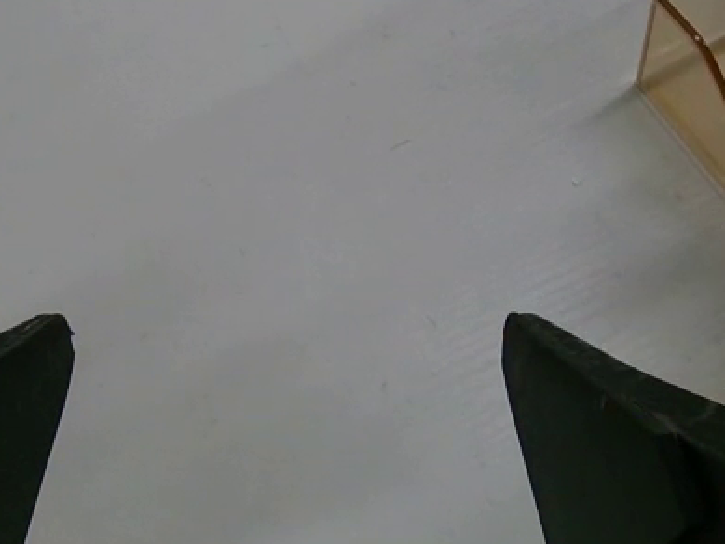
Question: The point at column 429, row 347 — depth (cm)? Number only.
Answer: 31.2

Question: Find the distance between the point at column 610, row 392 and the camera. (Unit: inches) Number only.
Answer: 4.0

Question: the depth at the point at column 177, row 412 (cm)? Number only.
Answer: 32.1

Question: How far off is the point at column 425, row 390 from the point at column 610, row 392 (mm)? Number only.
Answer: 207

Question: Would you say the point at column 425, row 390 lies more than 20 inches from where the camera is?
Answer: No.

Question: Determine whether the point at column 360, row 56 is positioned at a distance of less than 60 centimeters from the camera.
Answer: Yes.

